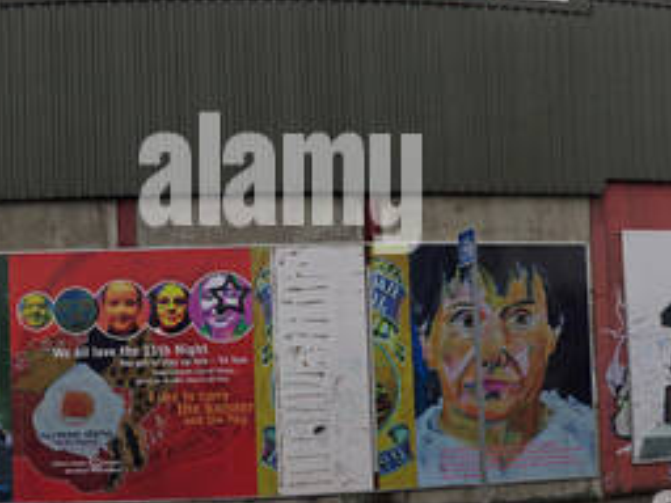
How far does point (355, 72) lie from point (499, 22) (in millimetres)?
2093

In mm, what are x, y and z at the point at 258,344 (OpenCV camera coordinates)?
(-963, 1131, 14253)

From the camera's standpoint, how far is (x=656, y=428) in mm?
15809

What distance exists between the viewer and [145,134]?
14.6 m

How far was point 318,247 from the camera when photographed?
14539mm

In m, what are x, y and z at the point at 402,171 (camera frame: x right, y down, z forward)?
(0.80, -0.98, 15.07)

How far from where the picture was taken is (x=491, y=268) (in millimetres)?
15149

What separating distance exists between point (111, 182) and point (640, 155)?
23.4 ft

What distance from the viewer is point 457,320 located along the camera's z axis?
48.8 feet

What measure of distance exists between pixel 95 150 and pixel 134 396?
9.97 feet

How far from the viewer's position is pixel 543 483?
1487 centimetres

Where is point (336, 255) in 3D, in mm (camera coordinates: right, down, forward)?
(-21, 63, 14568)

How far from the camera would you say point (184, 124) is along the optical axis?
14.7 metres

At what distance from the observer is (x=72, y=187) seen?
14365mm

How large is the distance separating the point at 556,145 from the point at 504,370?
3.07 m

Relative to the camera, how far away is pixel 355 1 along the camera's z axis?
1532 cm

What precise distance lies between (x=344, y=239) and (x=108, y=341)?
311 cm

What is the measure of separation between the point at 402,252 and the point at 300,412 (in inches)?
92.5
